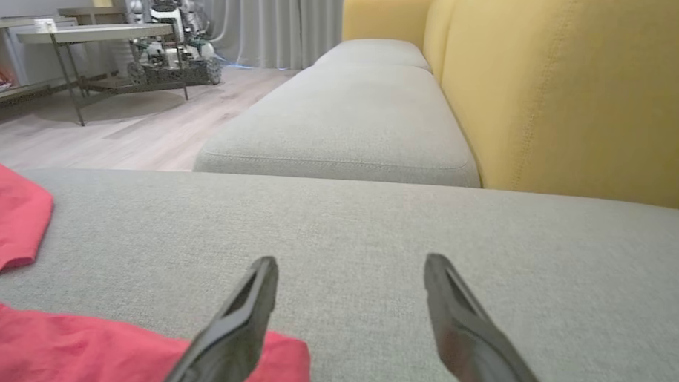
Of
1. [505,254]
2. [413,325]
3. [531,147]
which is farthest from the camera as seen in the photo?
[531,147]

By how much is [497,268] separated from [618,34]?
0.365m

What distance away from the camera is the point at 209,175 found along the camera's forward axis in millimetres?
495

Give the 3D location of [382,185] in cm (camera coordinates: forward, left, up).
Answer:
(44.8, -5.2, 0.5)

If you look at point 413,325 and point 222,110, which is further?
point 222,110

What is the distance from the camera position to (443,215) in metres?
0.383

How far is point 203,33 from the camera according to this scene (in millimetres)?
3167

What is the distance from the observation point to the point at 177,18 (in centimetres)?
254.6

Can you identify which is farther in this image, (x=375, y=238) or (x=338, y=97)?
(x=338, y=97)

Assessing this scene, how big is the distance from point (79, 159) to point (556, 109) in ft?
5.775

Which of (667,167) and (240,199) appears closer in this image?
(240,199)

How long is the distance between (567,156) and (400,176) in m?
0.245

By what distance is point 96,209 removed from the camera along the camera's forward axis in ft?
1.305

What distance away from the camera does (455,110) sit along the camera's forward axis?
988mm

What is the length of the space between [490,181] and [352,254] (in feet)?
1.310

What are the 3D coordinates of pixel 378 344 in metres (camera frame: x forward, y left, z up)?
(0.236, -0.026, -0.100)

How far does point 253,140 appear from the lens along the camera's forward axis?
2.270 ft

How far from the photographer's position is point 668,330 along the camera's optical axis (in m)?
0.252

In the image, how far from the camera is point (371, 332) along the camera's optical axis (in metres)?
0.245

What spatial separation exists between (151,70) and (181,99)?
1.458ft

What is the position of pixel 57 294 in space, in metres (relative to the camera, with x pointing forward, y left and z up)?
(0.278, 0.216, -0.080)

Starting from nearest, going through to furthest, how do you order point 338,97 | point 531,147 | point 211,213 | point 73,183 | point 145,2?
point 211,213, point 73,183, point 531,147, point 338,97, point 145,2

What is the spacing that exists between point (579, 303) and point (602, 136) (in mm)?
331
